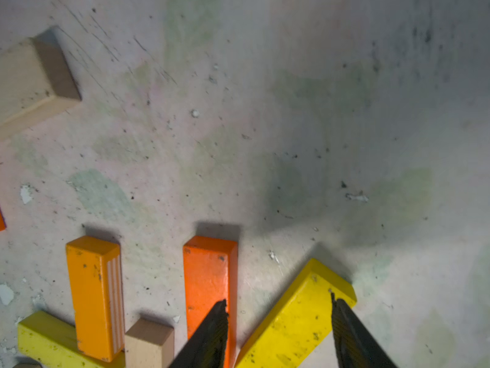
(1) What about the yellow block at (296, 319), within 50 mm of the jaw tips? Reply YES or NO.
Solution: YES
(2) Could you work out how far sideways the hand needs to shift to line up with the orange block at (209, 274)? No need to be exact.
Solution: left: 39 mm
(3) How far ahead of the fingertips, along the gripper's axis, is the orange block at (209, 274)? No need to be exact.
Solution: 24 mm
